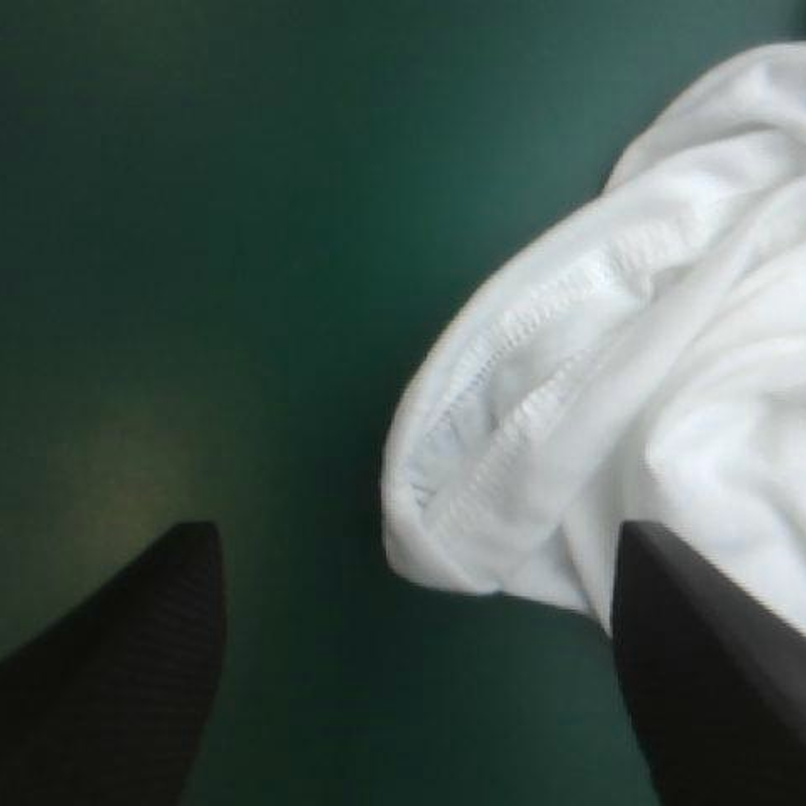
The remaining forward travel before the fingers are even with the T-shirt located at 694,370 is 47 mm.
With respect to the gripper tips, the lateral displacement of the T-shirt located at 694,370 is 52 mm right.
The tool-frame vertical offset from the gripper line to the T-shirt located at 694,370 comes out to 14 mm up.
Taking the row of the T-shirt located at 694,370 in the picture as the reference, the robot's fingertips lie below it.
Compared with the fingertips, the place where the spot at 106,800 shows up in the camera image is lower.
